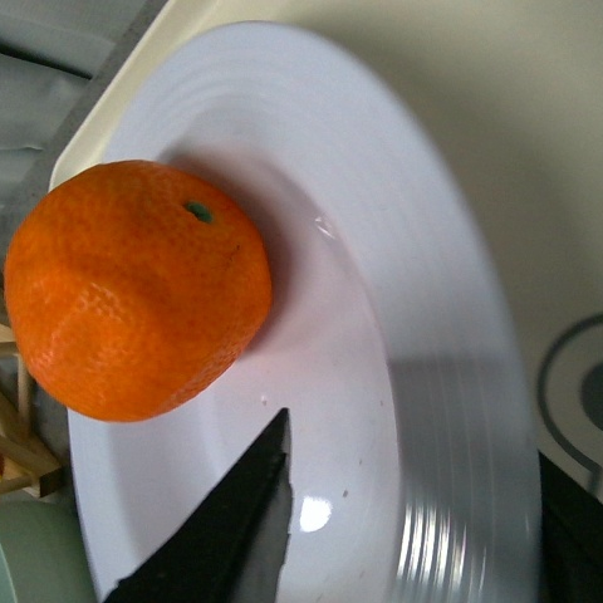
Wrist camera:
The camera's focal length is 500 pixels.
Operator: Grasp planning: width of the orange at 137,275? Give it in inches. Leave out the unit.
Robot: 3.0
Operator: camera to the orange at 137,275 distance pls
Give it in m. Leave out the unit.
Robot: 0.126
